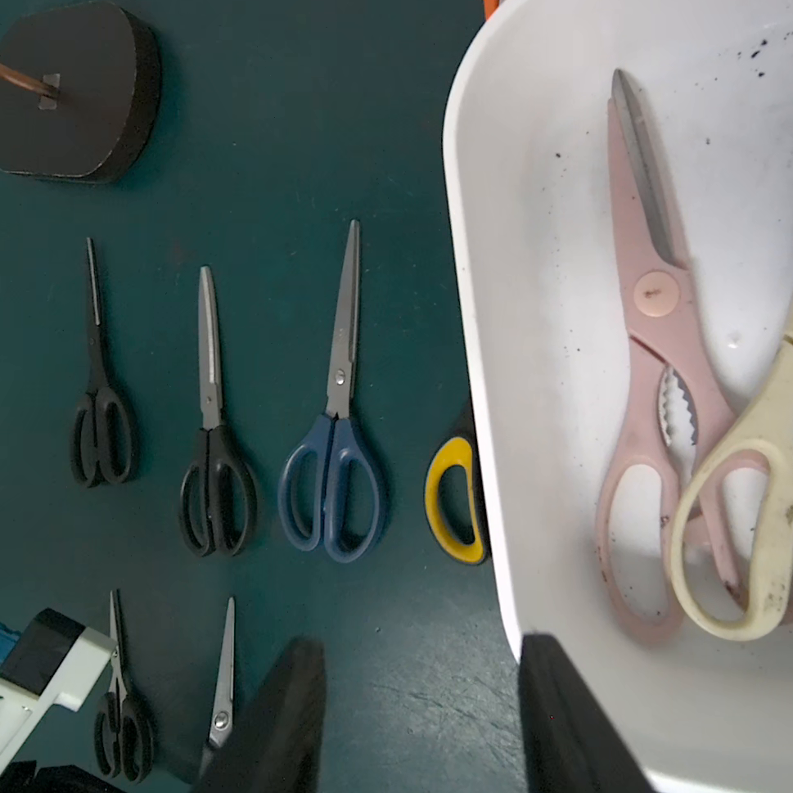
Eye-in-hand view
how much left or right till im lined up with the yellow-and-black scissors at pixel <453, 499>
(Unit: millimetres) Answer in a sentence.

The left-right offset of the yellow-and-black scissors at pixel <453, 499> with respect to the end effector is 21mm right.

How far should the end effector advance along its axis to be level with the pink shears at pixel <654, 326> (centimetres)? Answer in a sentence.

In the pointing direction, the distance still to close between the jaws and the pink shears at pixel <654, 326> is 14.0cm.

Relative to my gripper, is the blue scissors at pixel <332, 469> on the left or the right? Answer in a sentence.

To center on the blue scissors at pixel <332, 469>, the arm must translate left.

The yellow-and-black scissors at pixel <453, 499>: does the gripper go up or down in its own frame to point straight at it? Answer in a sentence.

For pointing at the yellow-and-black scissors at pixel <453, 499>, the required vertical shift in the end effector's frame is down.

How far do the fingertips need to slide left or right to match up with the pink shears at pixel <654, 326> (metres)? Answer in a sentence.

The TCP must translate sideways to align with the pink shears at pixel <654, 326>, by 0.095m right.

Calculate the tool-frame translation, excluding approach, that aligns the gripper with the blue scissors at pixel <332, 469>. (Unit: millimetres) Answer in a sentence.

To line the gripper up with the blue scissors at pixel <332, 469> in its own frame, it should move 41mm left and 90mm down.

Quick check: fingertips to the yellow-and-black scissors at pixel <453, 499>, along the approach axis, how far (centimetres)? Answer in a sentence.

The forward distance from the fingertips along the tool axis to the yellow-and-black scissors at pixel <453, 499> is 15.2cm.

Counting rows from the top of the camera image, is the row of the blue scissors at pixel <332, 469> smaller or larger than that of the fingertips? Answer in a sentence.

The row number is smaller for the blue scissors at pixel <332, 469>.

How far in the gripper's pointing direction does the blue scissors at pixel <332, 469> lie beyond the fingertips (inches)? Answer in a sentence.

To be level with the blue scissors at pixel <332, 469>, the gripper must still advance 7.0in.

